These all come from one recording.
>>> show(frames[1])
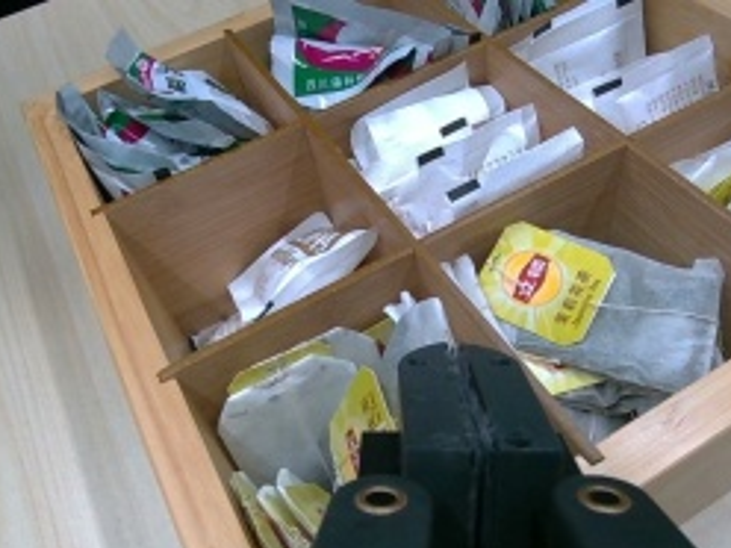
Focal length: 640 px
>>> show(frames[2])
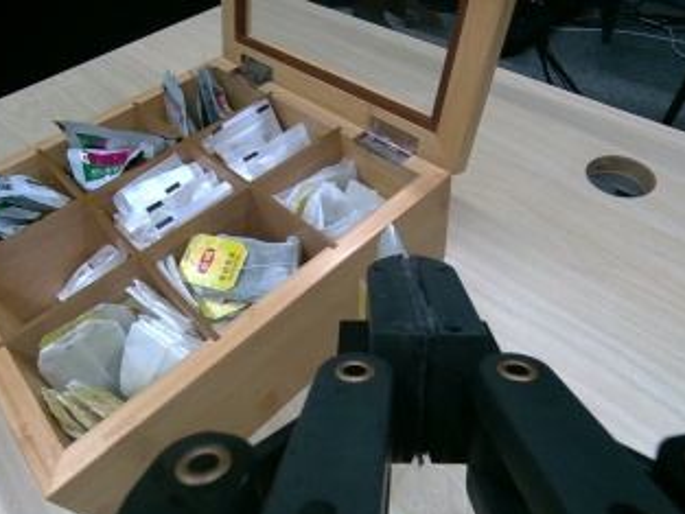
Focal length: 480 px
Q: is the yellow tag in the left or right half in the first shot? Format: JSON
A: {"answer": "right"}
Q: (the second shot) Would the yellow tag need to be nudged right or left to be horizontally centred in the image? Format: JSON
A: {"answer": "right"}
